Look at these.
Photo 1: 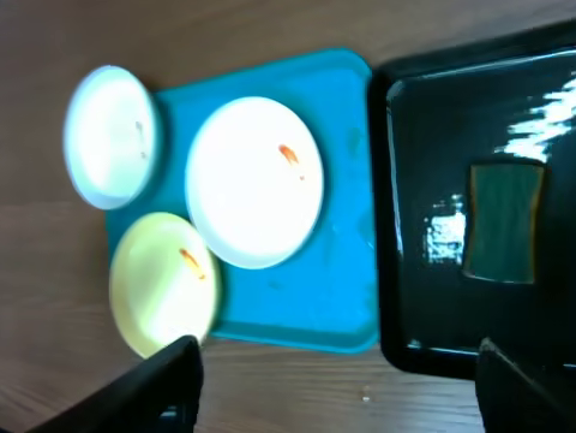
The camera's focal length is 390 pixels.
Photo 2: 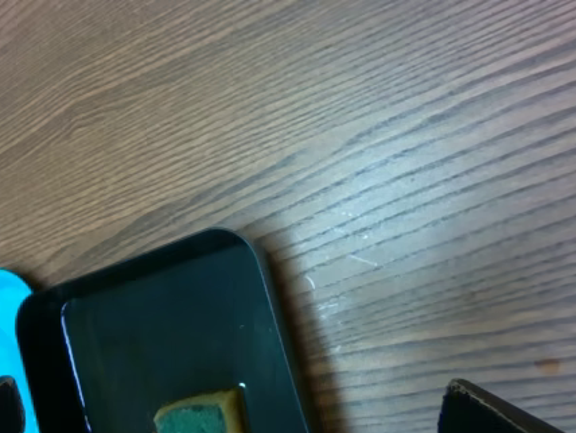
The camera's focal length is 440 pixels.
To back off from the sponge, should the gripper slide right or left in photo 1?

left

